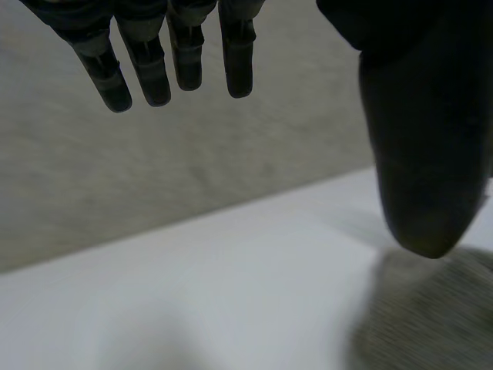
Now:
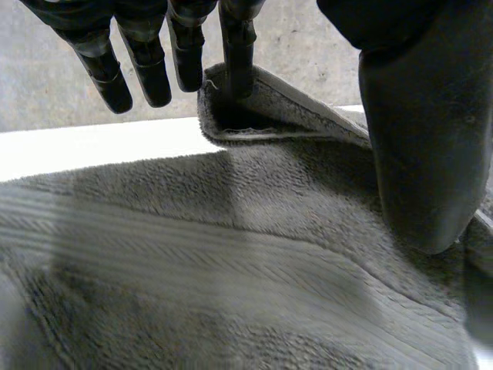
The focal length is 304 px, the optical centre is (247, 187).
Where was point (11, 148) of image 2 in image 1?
out of view
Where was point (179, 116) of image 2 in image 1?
[121, 228]
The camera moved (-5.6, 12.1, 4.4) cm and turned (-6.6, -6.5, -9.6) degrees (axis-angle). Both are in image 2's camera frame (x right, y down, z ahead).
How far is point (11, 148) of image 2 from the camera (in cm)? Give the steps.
Match in image 1: out of view, so can't triangulate
Depth ≈ 47.6 cm
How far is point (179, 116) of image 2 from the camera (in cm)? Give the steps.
Match in image 1: (121, 228)
Lens distortion: small
Without the rotation = (121, 228) rotated by (6.6, 6.5, 9.6) degrees = (158, 174)
Parallax in y = 174 − 116 = 58 px
Pixels from centre = 174 − 187 = -13 px
Depth = (focal length × move down − pixels from centre × move ahead) / parallax = (304 × 12.1 − (-13) × 4.4) / 58 = (3678.4 − (-57.2)) / 58 = 3735.6 / 58 = 64.4 cm
